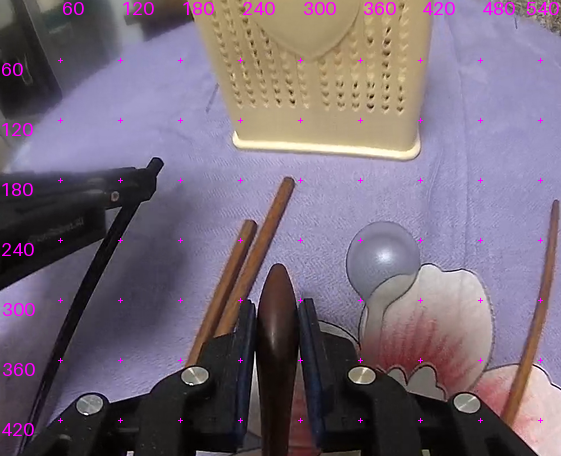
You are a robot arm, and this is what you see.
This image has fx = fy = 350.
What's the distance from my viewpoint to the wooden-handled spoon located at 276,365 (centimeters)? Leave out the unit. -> 10.7
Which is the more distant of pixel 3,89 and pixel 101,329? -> pixel 3,89
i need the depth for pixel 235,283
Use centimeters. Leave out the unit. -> 17.6
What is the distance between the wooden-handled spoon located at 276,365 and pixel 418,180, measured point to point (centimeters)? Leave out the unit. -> 14.7
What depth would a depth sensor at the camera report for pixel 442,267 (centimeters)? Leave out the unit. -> 16.2
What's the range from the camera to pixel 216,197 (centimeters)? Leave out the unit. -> 21.7
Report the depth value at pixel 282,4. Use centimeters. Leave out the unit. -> 14.9
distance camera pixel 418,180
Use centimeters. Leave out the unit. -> 20.0
